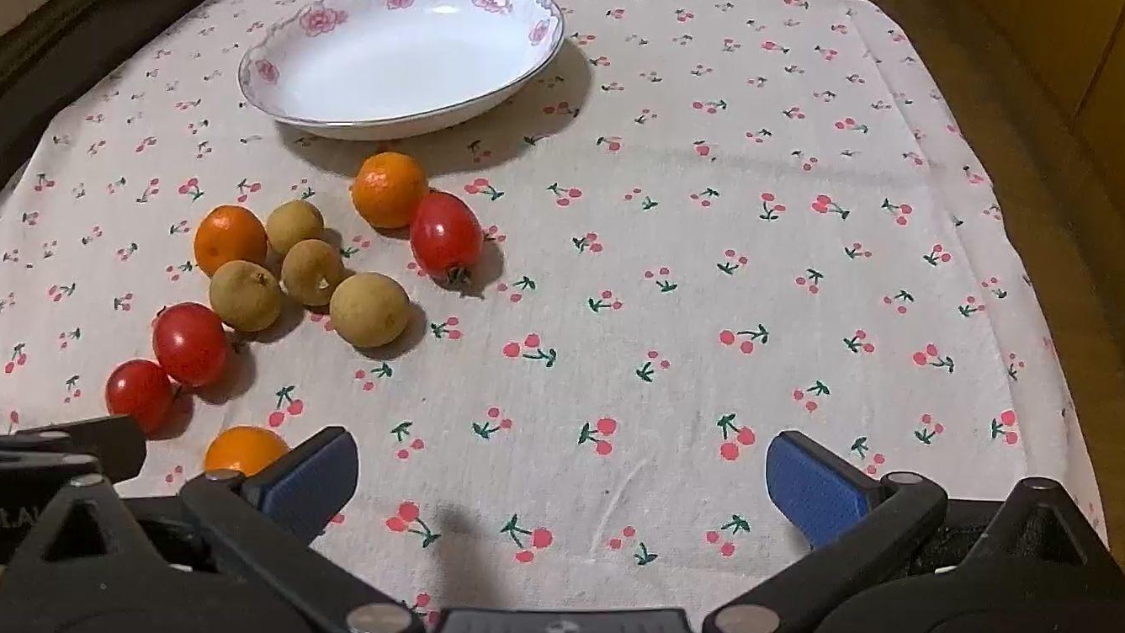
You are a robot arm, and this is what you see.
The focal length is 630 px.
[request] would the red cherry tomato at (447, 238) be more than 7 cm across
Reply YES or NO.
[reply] NO.
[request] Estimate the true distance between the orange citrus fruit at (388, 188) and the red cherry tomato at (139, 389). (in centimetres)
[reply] 12.9 cm.
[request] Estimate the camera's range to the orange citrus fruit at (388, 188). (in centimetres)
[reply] 25.1 cm.
